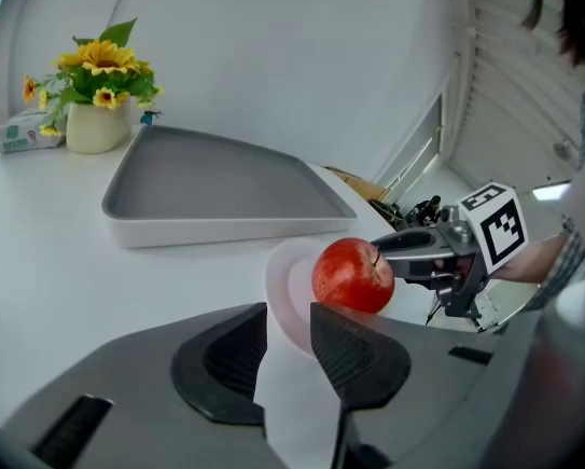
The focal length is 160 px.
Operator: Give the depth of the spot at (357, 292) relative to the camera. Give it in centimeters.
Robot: 12.4cm.
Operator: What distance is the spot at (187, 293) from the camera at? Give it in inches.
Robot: 4.4in.
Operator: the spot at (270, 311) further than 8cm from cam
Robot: Yes.
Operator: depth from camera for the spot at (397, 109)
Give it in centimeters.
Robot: 74.1cm.
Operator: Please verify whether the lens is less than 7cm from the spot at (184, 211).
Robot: No.
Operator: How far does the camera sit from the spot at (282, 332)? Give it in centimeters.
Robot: 12.6cm.
